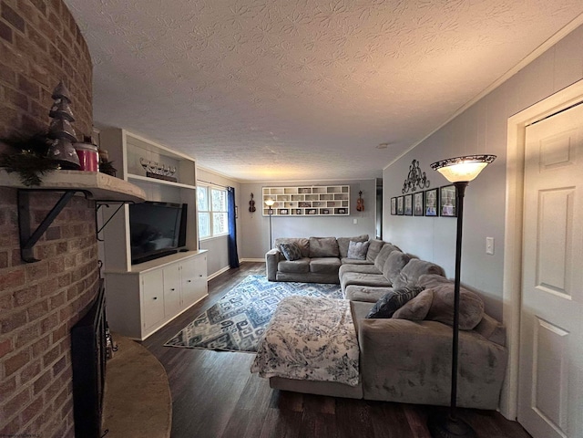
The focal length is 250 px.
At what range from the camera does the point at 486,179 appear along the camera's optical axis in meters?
1.86

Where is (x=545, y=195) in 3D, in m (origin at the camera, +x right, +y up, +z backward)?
(1.48, 0.14, -1.43)

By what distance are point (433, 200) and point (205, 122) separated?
256cm

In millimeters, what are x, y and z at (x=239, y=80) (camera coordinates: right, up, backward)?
(-348, 917, -1629)

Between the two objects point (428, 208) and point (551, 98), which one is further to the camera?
point (428, 208)

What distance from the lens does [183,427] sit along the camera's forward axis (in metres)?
1.64

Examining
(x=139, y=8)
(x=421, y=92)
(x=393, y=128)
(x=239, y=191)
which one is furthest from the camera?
(x=239, y=191)

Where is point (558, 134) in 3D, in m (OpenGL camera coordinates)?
(1.47, 0.46, -1.34)

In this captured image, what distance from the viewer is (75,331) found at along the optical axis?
988 millimetres

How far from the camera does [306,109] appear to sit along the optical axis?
209 cm

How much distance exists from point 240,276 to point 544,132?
200 inches

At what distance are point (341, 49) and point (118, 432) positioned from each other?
2.21 metres

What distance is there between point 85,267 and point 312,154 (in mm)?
3129

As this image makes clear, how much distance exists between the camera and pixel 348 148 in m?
3.42

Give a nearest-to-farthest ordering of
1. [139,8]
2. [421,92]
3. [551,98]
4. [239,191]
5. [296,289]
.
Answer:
1. [139,8]
2. [551,98]
3. [421,92]
4. [296,289]
5. [239,191]

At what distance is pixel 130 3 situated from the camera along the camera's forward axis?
1030 mm

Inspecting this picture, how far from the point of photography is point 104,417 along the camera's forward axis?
48.4 inches

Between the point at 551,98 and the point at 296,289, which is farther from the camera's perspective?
the point at 296,289

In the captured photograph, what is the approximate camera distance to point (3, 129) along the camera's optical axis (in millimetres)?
731

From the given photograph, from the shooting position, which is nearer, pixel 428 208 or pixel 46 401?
pixel 46 401

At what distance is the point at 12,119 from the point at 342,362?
207 cm

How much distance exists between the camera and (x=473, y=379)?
1.66 metres

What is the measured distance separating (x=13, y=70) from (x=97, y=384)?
123 cm
